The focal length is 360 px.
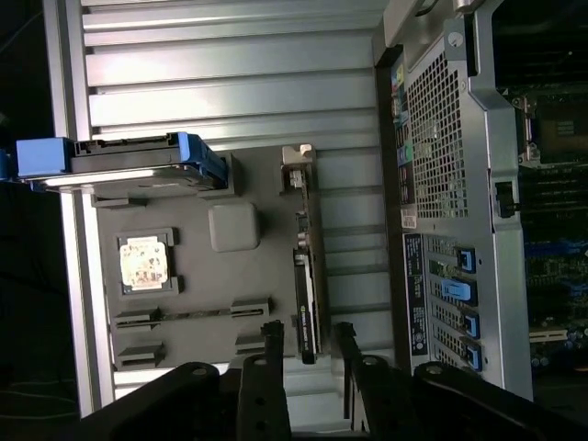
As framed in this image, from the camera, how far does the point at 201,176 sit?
24.1cm

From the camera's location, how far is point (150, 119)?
0.358 m

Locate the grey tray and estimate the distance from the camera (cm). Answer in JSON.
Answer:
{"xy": [193, 295], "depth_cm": 35.5}

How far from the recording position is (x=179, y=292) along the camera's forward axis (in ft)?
1.142

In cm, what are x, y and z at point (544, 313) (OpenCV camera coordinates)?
(24.5, 8.6, 34.9)

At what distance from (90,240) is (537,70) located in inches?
18.40

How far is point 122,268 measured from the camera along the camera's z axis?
1.109ft

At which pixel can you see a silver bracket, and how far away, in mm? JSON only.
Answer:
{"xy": [295, 158], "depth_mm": 237}

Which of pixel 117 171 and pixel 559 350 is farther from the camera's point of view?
pixel 559 350

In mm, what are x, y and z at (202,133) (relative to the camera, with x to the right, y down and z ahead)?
(-90, -91, 360)

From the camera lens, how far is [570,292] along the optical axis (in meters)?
0.350

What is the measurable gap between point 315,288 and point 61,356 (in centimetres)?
123.3

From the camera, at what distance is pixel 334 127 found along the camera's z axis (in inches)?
14.22

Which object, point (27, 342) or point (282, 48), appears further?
point (27, 342)

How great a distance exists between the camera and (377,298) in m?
0.365

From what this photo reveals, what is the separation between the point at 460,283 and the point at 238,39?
0.302m

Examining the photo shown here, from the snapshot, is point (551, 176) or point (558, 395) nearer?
point (558, 395)

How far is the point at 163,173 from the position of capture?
0.213 metres

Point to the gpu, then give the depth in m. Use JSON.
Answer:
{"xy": [306, 295], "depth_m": 0.283}

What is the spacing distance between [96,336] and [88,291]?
4.6 cm
